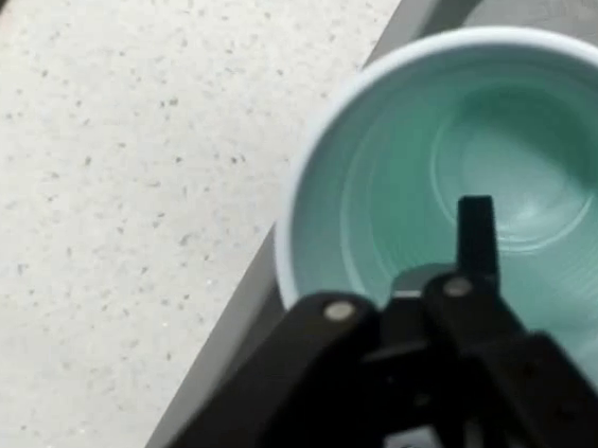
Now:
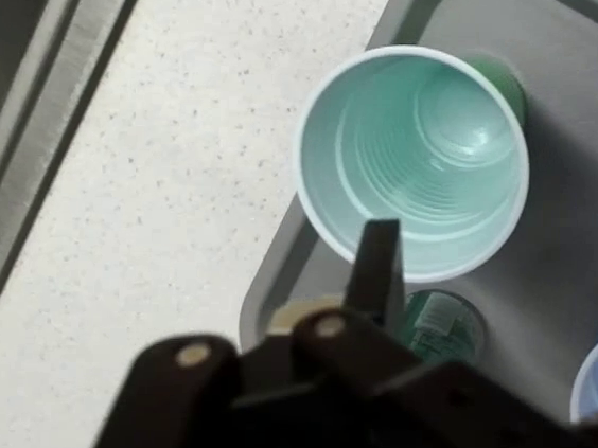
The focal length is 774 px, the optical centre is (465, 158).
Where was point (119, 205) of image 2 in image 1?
out of view
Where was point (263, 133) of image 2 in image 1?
[190, 195]
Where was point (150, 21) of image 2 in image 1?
[28, 23]
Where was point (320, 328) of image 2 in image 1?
on the gripper
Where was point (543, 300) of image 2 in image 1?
out of view
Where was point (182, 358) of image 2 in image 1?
on the gripper
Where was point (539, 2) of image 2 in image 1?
out of view
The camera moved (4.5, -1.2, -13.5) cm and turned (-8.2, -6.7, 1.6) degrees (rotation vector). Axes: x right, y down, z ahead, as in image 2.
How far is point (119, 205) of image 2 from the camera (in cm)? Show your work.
Match in image 1: out of view, so can't triangulate
Depth by eye ≈ 46.8 cm
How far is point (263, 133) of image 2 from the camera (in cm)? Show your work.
Match in image 1: (190, 195)
Lens distortion: small
Without the rotation = (190, 195) rotated by (8.2, 6.7, -1.6) degrees = (287, 91)
Shift in y = 91 - 133 = -42 px
Pixels from centre = 91 - 158 = -67 px
Depth = (focal length · move down - pixels from centre · move ahead) / shift = (774 · (-1.2) - (-67) · (-13.5)) / (-42) = (-928.8 - 904.5) / (-42) = -1833.3 / (-42) = 43.6 cm
